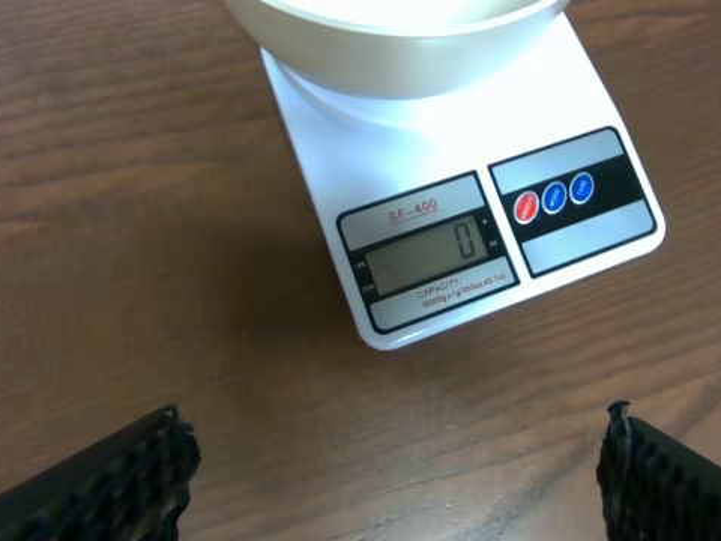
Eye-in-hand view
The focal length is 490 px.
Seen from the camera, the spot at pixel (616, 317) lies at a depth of 220 mm.
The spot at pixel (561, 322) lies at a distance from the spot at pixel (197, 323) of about 166 mm.
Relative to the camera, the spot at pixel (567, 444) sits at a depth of 207 mm.
